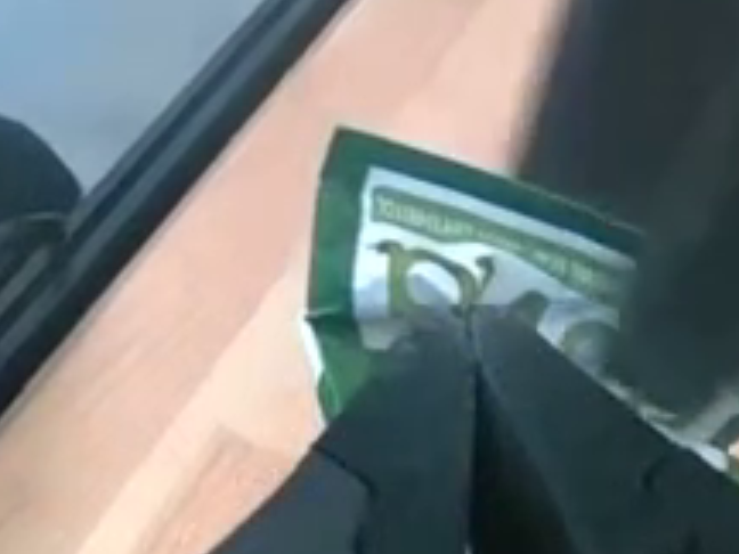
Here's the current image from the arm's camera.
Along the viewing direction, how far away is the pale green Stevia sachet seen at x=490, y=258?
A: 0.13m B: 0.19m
A: 0.13m
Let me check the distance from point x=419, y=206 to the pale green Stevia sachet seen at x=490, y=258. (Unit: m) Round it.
0.01m
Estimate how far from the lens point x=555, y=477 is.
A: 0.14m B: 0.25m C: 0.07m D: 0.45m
C: 0.07m
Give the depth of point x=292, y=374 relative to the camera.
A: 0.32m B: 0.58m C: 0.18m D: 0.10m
A: 0.32m
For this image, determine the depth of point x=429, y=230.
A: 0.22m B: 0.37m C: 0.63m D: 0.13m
D: 0.13m
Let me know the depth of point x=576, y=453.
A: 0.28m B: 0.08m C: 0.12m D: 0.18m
B: 0.08m
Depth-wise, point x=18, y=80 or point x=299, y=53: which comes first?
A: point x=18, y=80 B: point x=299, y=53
B: point x=299, y=53
